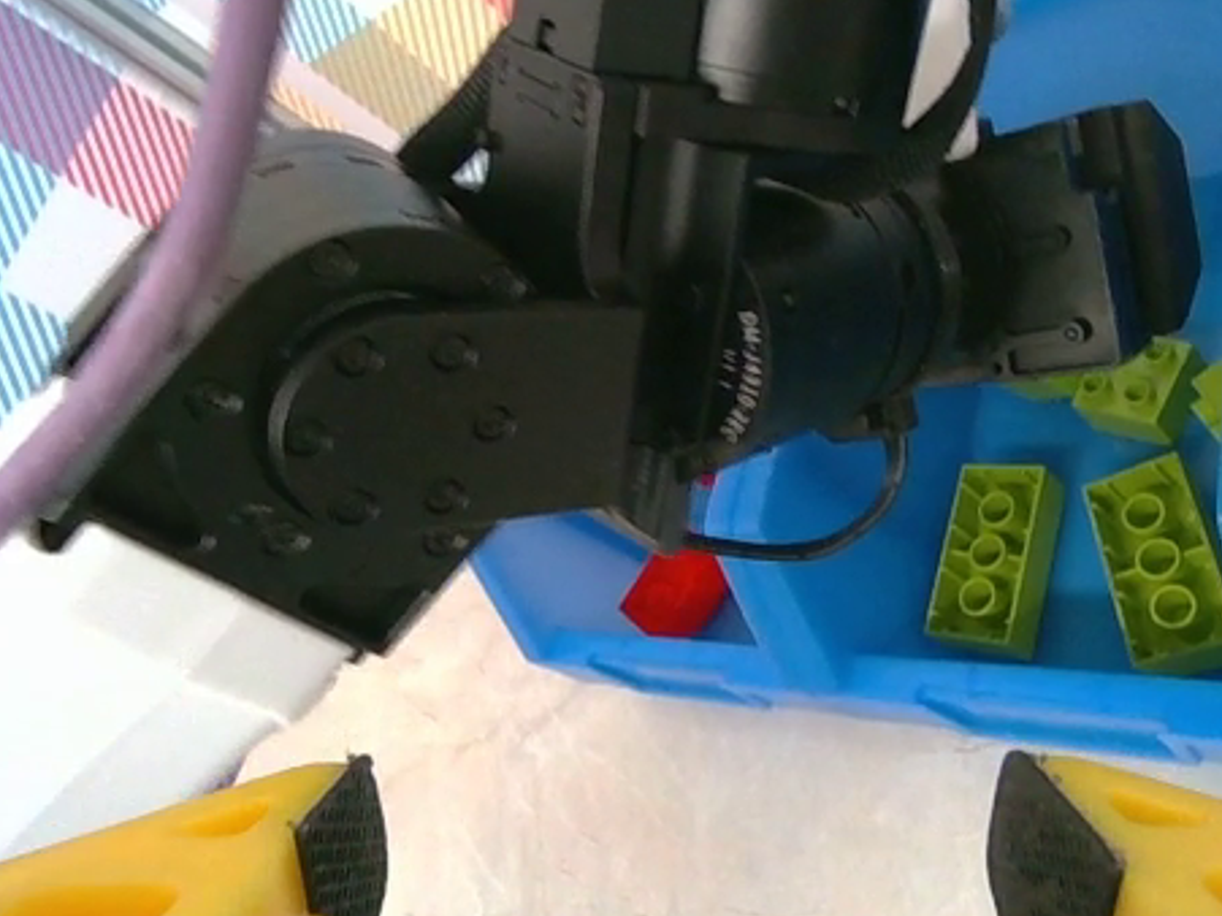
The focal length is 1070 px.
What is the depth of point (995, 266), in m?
0.255
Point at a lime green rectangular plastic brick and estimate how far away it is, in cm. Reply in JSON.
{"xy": [995, 559], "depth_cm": 37.3}
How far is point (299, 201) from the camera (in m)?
0.157
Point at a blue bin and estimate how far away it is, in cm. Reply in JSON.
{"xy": [1196, 14], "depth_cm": 34.1}
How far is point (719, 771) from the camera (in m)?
0.431
